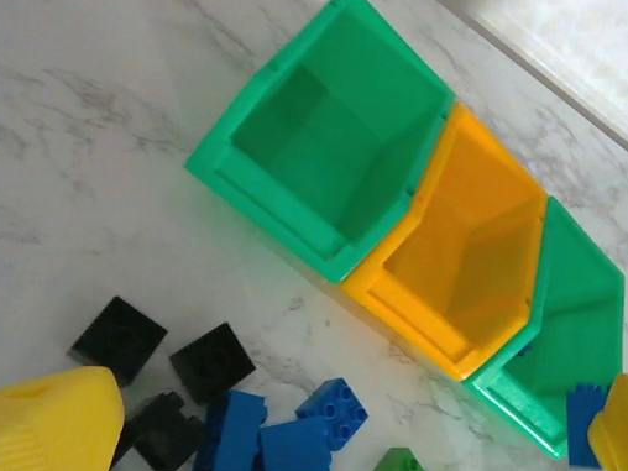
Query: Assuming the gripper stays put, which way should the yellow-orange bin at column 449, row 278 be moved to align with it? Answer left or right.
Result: left
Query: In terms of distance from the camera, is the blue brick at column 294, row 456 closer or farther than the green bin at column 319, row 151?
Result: closer
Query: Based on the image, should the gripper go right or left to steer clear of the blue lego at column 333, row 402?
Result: right
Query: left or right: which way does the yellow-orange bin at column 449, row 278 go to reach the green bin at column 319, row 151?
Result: left
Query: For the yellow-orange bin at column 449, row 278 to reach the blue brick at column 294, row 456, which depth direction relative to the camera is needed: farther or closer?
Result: closer
